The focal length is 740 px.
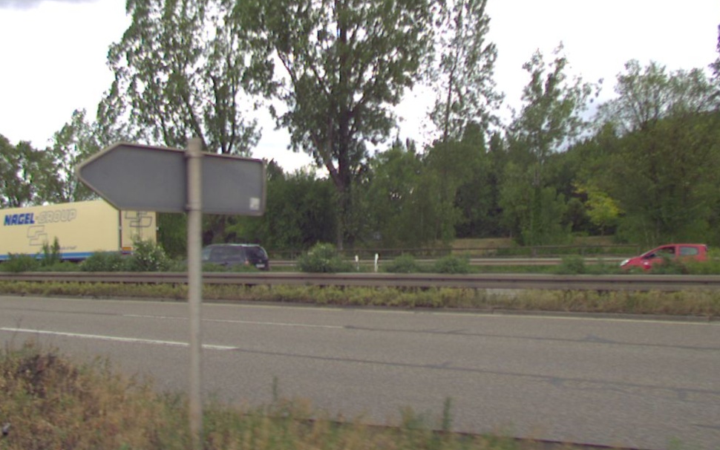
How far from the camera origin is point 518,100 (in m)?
47.1

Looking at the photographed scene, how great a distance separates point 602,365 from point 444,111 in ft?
119

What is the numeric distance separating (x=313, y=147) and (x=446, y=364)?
4337 centimetres

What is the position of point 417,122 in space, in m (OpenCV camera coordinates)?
(3.47, -6.17, 46.25)

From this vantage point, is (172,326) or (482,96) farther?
(482,96)

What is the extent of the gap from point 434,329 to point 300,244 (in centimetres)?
3869

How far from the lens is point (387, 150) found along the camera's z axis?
47.9 m

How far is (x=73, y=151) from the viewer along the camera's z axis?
64492 mm

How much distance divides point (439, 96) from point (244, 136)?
60.5ft

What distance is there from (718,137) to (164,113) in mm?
33096

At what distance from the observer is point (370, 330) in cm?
1337

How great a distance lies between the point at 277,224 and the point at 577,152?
65.2 ft

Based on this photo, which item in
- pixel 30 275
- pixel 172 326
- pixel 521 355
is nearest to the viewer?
pixel 521 355

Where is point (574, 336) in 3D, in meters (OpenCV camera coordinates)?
(3.37, 1.74, 12.08)

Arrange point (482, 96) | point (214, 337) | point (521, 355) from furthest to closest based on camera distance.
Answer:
point (482, 96)
point (214, 337)
point (521, 355)

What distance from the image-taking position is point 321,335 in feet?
41.8

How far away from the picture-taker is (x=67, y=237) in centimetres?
3809

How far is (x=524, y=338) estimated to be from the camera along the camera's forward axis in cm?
1188

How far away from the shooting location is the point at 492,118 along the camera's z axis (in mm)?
44929

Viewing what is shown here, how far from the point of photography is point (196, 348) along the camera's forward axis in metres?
11.0

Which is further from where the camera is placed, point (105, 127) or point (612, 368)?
point (105, 127)

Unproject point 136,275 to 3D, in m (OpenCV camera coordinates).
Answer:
(-6.93, 1.50, 22.45)

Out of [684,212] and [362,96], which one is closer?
[684,212]
